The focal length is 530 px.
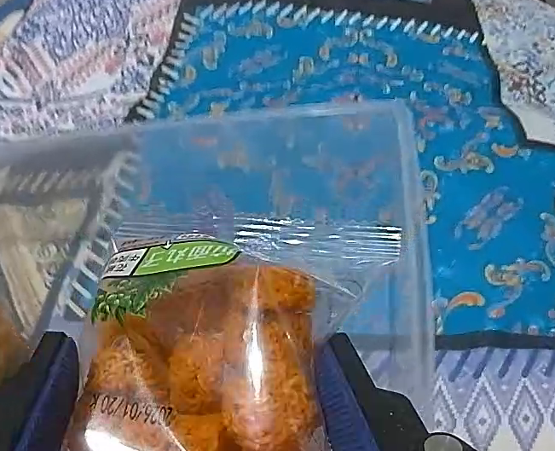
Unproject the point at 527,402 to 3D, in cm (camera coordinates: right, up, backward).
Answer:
(9.7, -6.6, -17.7)

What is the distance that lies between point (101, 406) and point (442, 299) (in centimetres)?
15.3

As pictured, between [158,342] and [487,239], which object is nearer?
[158,342]

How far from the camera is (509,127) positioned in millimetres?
269

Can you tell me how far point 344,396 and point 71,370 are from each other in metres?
0.056

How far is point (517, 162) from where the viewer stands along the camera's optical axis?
253mm

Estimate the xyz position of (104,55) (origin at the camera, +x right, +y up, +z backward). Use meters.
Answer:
(-0.124, 0.125, -0.357)

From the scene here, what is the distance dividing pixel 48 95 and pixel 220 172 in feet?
0.582

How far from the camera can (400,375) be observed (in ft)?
0.635

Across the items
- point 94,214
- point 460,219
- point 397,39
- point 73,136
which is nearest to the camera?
point 460,219

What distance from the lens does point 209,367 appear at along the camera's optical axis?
4.00 inches

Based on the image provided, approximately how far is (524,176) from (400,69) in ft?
0.385

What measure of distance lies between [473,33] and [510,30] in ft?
0.123

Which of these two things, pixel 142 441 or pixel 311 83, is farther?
pixel 311 83

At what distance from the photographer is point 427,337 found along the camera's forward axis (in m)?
0.202

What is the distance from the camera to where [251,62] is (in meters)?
0.336

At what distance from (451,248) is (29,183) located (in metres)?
0.245

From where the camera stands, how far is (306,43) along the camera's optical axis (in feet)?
1.130

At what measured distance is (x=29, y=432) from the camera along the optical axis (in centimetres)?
7.5

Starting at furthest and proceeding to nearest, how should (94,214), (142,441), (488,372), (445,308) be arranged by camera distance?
(94,214) → (445,308) → (488,372) → (142,441)

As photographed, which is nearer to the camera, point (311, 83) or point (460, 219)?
point (460, 219)

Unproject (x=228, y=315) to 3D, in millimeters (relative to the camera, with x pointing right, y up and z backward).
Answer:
(-10, -19, -109)

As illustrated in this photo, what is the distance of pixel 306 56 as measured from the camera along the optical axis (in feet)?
1.100
